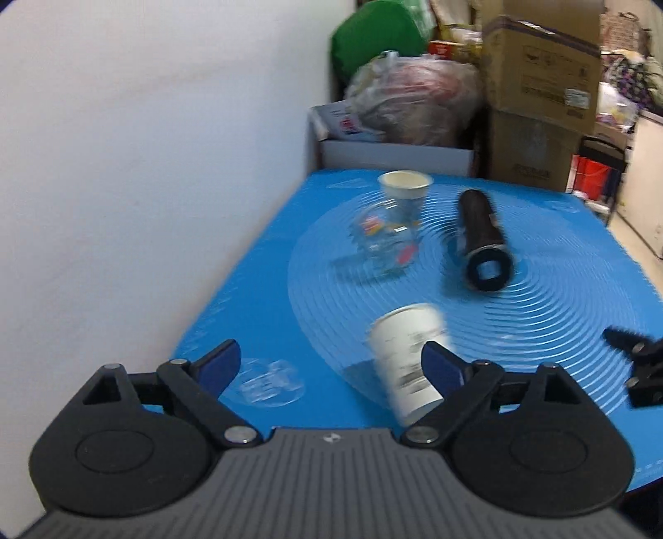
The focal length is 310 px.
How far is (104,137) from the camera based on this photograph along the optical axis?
0.19m

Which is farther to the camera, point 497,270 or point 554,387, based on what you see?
point 497,270

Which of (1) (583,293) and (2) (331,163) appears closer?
(1) (583,293)

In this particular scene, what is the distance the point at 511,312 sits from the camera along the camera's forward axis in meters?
0.31

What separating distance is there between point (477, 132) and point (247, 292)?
0.76 meters

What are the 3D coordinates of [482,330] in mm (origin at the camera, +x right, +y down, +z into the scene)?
(157, 61, 294)

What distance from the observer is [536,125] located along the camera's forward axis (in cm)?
57.4

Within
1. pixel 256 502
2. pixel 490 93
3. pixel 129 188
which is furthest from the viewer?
pixel 490 93

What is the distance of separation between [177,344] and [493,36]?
84.2 centimetres

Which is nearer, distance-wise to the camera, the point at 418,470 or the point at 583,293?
the point at 418,470

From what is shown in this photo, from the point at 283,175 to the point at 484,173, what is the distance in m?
0.54

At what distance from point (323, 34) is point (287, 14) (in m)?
0.26

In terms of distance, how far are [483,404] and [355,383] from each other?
19.5cm

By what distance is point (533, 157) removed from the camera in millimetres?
627

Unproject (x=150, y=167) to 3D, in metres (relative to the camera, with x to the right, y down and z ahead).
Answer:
(-0.184, -0.106, 0.258)

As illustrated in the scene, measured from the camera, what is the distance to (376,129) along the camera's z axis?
0.69 metres

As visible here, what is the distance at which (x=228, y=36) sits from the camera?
318 millimetres

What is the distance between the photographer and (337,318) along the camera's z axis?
0.33 metres

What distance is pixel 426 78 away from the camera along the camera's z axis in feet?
2.07

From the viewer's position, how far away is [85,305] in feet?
0.66

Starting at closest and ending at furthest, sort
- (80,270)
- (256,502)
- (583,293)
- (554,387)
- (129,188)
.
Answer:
(256,502)
(554,387)
(80,270)
(129,188)
(583,293)

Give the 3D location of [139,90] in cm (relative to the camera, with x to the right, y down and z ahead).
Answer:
(-18.6, -17.4, 21.3)

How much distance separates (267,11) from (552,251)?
631mm
